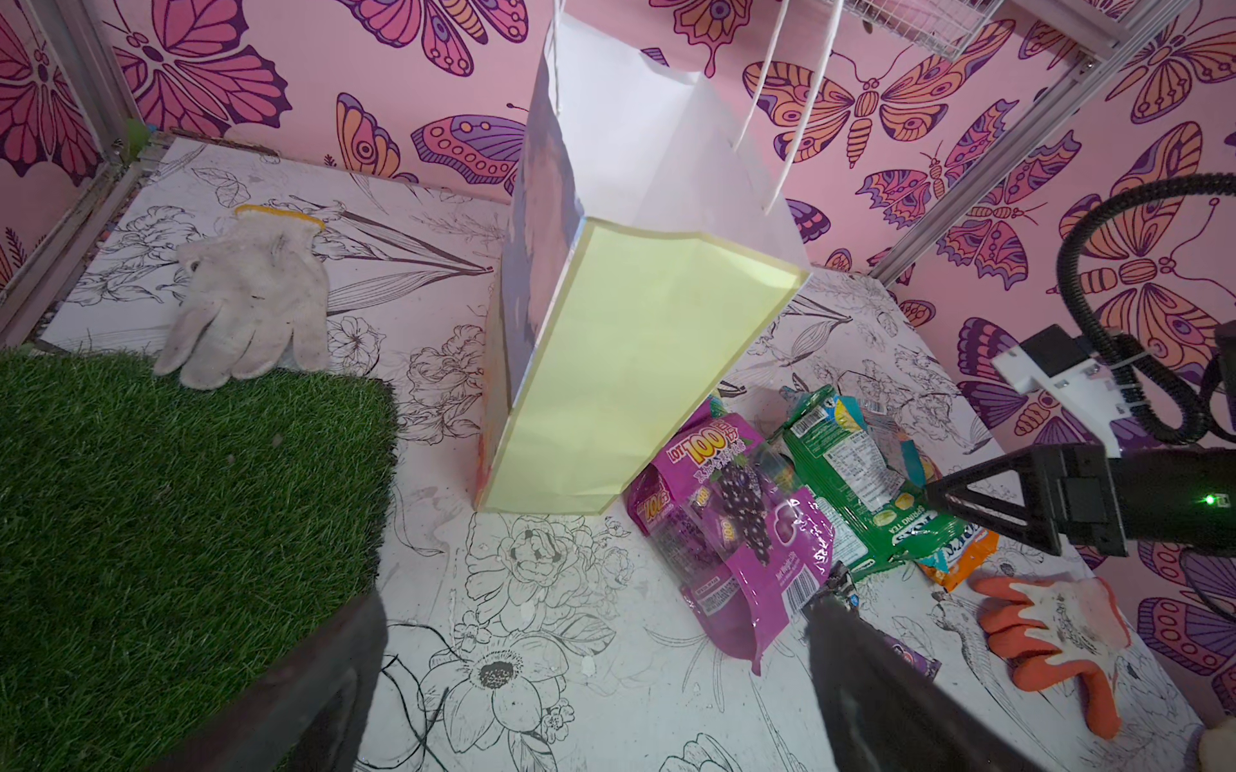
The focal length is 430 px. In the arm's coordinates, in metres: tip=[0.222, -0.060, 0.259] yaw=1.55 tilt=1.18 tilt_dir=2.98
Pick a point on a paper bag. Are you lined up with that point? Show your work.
Paper bag: at (642, 335)
Where the gripper would land, going straight down: (463, 719)
Gap right in the image ~ 0.038 m
Gap up in the image ~ 0.126 m
Image right, in the arm's axes = (cos(yaw), sin(yaw)) = (cos(1.55), sin(1.55)) = (0.021, 1.000)
Image up, in the arm's axes = (-sin(yaw), cos(yaw)) = (-1.000, 0.021)
Move = gap right * image right + gap up * image up = 0.038 * (0.021, 1.000) + 0.126 * (-1.000, 0.021) = (-0.125, 0.041) m
Goal = tip + move = (0.222, -0.060) + (-0.125, 0.041) = (0.097, -0.019) m
Length of the move = sqrt((-0.125)**2 + 0.041**2) = 0.132 m
Lined up (within 0.02 m)? 0.132 >= 0.02, so no
